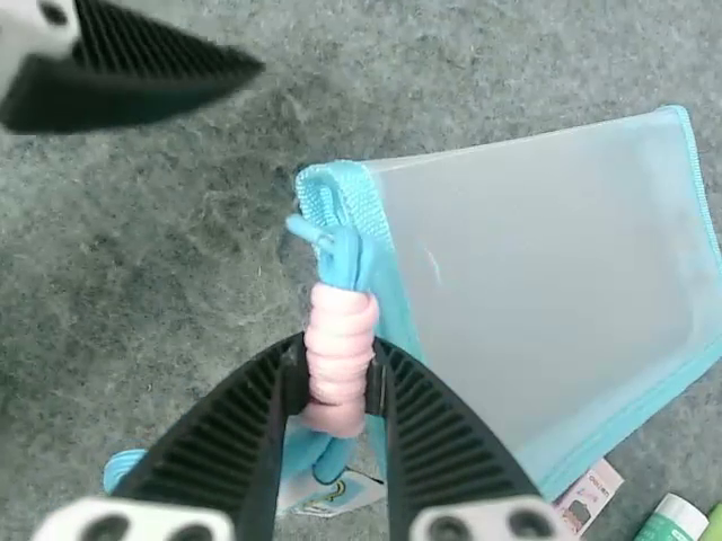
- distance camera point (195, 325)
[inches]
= 8.7
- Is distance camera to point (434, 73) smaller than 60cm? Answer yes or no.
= yes
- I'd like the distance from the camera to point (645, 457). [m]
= 0.253
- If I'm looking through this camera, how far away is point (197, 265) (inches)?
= 8.9
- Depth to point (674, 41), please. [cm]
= 30.1
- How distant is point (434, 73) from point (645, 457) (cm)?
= 22.0
